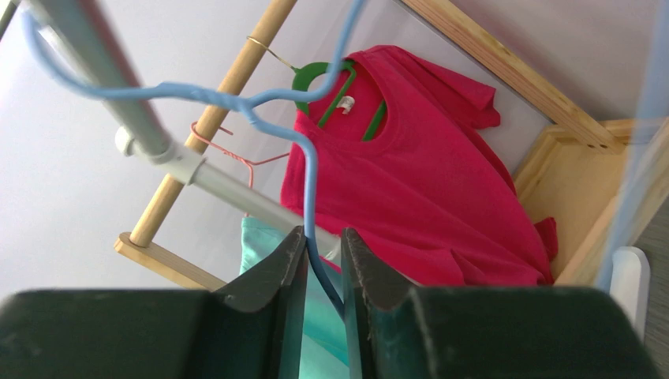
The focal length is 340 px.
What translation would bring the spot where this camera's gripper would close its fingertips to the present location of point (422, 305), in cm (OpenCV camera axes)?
(1.4, -0.5, -11.0)

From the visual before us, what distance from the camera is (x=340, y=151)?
430 mm

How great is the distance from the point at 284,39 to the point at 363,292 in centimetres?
57.3

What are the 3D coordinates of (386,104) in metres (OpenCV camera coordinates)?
(0.083, -0.133, 0.509)

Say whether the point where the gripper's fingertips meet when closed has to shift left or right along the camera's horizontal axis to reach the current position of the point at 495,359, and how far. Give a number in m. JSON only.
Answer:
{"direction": "right", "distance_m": 0.018}

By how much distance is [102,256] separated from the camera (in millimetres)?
625

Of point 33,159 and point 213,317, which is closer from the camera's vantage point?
point 213,317

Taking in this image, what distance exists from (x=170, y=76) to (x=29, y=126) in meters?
0.26

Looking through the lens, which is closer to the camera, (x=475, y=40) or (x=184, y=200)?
(x=475, y=40)

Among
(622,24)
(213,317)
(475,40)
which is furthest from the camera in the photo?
(475,40)

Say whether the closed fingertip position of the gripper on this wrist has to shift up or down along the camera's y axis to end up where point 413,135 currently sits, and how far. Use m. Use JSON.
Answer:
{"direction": "up", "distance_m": 0.103}

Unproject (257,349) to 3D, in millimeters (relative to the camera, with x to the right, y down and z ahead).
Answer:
(-13, 29, 62)

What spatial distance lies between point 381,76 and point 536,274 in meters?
0.35

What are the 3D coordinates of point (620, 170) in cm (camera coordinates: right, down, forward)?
(43.2, -3.4, 50.2)

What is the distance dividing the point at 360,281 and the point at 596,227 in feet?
1.65

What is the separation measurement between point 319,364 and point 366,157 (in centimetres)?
25.4

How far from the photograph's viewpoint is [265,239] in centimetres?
38.2

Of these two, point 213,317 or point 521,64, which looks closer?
point 213,317

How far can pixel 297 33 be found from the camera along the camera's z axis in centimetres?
57.3

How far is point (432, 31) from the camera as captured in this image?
0.60 meters

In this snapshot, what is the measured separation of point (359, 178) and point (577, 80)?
0.40 meters

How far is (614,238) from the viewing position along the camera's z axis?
17.36 inches

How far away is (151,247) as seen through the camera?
0.48 meters

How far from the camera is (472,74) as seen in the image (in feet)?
2.06

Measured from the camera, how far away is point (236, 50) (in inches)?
22.12

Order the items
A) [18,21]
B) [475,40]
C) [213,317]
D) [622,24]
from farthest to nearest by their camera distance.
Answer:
1. [18,21]
2. [475,40]
3. [622,24]
4. [213,317]

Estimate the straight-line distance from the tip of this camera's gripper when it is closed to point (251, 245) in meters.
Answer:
0.24
